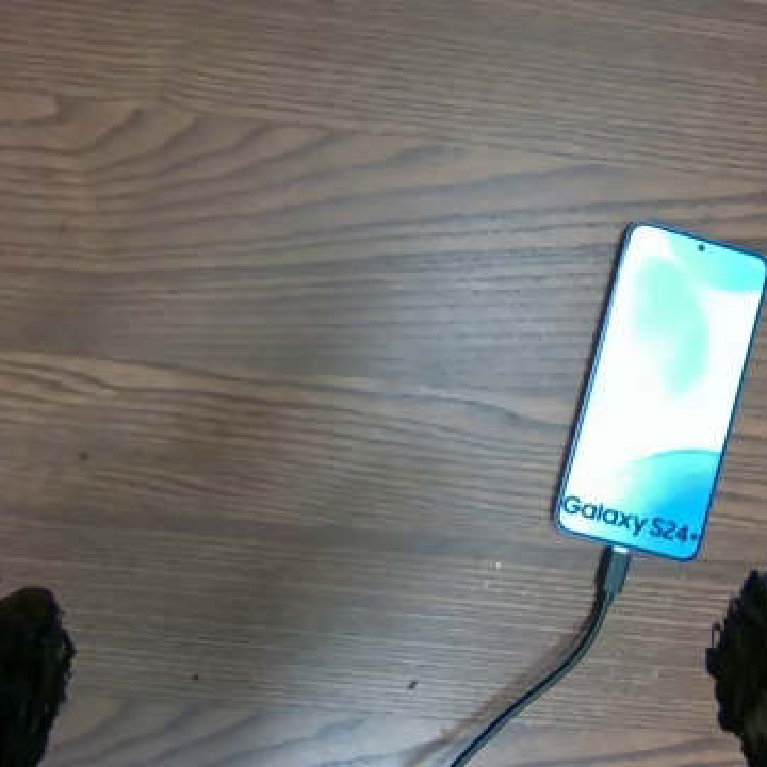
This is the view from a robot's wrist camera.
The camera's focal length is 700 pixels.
(1) left or right for the phone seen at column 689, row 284
Solution: right
(2) Would the gripper still be short of the phone after advancing 10cm in the direction it points?
Solution: yes
